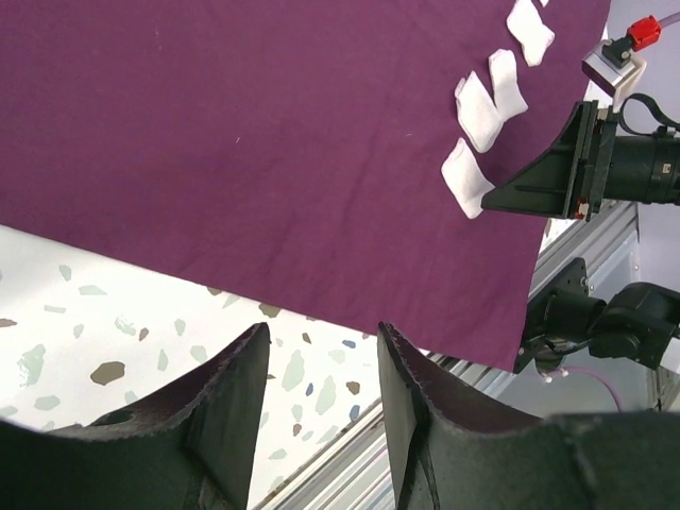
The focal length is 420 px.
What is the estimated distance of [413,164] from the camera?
1.259 feet

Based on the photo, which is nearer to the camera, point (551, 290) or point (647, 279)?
point (551, 290)

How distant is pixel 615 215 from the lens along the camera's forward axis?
2.145 feet

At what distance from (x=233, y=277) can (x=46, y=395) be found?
0.424 feet

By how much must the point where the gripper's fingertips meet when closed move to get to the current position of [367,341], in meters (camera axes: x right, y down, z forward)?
(0.027, 0.052, 0.236)

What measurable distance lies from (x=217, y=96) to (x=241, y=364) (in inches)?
8.84

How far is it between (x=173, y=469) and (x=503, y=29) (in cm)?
50.0

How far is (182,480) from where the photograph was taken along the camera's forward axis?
63 millimetres

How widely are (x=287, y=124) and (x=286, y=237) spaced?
0.08 metres

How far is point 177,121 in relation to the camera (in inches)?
10.27

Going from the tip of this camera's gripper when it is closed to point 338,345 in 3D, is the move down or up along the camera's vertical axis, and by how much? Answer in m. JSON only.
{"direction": "down", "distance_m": 0.052}

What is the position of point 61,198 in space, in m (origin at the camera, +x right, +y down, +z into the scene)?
(-0.161, -0.034, 0.230)

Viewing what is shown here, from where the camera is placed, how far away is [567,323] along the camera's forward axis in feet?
1.68

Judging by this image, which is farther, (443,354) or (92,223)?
(443,354)

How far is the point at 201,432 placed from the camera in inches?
2.80

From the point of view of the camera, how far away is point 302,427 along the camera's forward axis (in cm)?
35.4

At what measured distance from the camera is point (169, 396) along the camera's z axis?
0.271 ft

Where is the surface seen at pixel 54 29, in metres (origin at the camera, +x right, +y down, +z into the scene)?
(-0.156, -0.122, 0.219)

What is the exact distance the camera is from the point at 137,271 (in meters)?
0.26

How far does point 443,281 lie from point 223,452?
1.211ft

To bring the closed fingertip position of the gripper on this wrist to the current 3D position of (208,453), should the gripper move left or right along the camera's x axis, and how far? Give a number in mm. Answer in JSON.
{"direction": "left", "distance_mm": 17}

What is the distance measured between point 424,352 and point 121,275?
29.4 cm

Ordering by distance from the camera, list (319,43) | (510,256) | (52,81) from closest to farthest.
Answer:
1. (52,81)
2. (319,43)
3. (510,256)

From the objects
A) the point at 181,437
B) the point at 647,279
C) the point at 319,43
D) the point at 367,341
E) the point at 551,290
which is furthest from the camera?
the point at 647,279

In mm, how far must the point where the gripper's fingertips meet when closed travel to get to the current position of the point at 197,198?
168

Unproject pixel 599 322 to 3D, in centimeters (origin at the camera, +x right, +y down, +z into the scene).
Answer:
(29.2, 7.4, 47.4)

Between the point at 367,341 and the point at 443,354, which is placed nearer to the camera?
the point at 367,341
